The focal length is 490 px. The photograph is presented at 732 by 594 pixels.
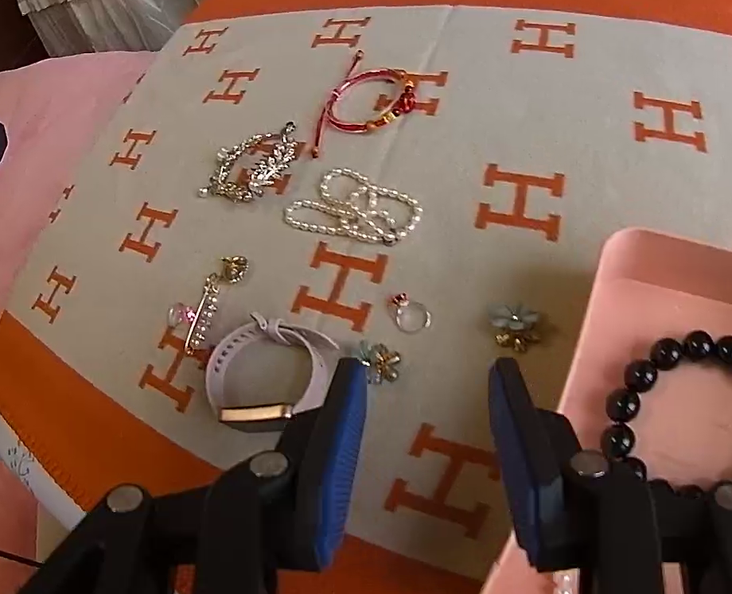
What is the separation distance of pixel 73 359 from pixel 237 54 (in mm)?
305

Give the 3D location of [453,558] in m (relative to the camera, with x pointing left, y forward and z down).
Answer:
(-0.035, 0.190, 0.116)

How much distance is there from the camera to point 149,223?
34.4cm

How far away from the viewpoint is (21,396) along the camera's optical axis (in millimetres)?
321

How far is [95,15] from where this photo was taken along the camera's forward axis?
1.402 m

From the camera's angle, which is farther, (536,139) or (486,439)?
(536,139)

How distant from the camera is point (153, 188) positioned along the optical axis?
362 mm

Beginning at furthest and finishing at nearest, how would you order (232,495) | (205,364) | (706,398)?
1. (205,364)
2. (706,398)
3. (232,495)

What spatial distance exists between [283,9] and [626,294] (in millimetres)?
419

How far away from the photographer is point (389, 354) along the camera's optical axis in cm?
23.7

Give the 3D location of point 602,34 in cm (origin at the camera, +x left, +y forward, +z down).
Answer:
(-16.8, 28.3, -18.8)

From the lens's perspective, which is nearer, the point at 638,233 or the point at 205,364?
the point at 638,233

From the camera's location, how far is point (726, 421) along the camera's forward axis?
0.549ft

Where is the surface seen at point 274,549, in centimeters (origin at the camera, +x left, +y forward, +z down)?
(1.5, 6.9, 4.0)

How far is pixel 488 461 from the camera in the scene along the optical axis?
7.99 inches

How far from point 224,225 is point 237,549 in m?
0.275

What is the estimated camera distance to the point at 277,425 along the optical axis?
0.234m

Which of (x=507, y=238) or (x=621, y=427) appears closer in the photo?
(x=621, y=427)

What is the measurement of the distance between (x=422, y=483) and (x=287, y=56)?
350 mm

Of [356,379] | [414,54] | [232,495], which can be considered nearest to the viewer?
[232,495]

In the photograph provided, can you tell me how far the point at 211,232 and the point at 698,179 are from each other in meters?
0.305

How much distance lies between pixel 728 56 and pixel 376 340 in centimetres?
31.1

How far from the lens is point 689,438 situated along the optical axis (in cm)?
17.2
